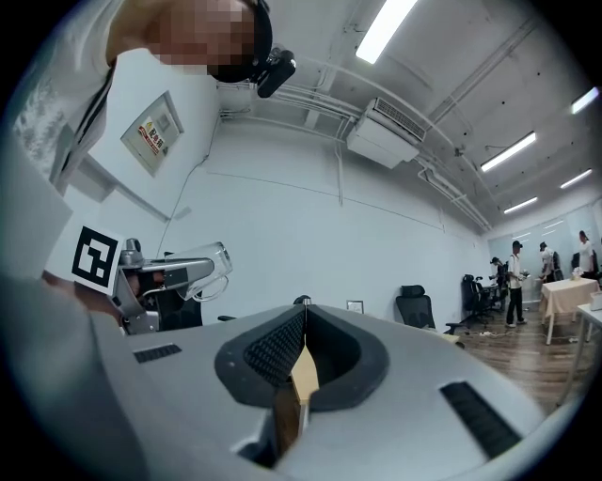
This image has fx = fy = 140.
| the surface at x=392, y=314 depth from viewpoint | 1.58 m |
| the surface at x=372, y=187 depth from viewpoint | 1.95 m |
| range to the surface at x=361, y=150 | 1.76 m |
| the surface at x=426, y=166 z distance from camera | 1.66 m |
